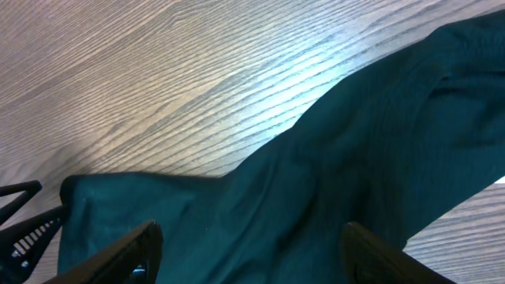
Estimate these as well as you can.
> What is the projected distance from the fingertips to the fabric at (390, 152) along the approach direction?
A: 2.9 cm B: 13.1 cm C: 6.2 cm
B
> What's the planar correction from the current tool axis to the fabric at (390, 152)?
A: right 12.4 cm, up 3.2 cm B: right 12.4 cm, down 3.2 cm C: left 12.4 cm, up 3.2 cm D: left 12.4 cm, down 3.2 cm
B
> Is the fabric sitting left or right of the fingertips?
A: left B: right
B
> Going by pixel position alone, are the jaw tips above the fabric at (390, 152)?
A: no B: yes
A
